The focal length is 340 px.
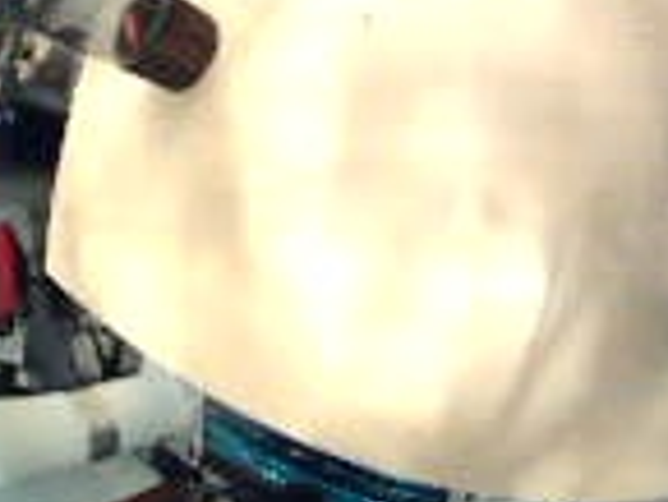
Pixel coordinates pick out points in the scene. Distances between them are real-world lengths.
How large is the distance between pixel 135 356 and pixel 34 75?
6.534ft

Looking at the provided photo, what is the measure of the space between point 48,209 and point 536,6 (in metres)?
2.79

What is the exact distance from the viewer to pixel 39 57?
5.362ft

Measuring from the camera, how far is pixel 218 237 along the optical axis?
37.4cm

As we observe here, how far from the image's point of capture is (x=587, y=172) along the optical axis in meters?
0.22

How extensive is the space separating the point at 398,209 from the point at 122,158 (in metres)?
0.42

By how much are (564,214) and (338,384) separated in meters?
0.23

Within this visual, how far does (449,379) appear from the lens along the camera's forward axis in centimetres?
28.0

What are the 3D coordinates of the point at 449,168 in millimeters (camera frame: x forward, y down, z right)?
(266, -63, 93)

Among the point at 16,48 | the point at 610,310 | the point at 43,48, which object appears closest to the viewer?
the point at 610,310

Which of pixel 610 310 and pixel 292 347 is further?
pixel 292 347

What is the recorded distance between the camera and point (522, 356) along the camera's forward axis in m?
0.26

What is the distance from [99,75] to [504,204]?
681 mm

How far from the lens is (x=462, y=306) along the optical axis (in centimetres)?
27.1

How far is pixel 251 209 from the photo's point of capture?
353mm

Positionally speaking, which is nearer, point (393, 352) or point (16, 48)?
point (393, 352)

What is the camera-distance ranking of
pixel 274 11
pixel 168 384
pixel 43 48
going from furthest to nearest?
pixel 43 48
pixel 168 384
pixel 274 11

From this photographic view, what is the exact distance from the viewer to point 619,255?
0.713 ft

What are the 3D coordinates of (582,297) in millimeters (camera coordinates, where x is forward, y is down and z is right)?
(232, 46, 182)

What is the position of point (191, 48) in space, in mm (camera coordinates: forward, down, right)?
(335, -227, -171)

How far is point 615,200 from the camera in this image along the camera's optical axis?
8.45 inches

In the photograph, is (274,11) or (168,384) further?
(168,384)

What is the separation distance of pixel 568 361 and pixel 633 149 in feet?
0.54
